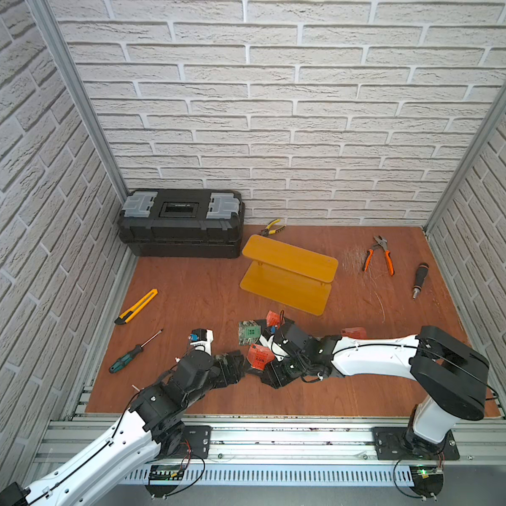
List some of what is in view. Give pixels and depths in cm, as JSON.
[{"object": "orange handled pliers", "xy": [380, 242], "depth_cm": 116.7}, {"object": "yellow two-tier wooden shelf", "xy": [281, 272], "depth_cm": 94.2}, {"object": "green handled screwdriver", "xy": [121, 362], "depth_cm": 85.8}, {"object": "yellow utility knife", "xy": [125, 317], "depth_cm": 96.1}, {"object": "black orange screwdriver handle", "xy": [422, 271], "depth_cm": 107.8}, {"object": "black plastic toolbox", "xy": [165, 222], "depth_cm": 100.7}]
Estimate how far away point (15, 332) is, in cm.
66.3
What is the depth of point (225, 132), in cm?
96.7
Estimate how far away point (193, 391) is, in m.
0.633
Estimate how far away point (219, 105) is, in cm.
89.8
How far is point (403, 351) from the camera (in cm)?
50.7
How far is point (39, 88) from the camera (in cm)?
72.6
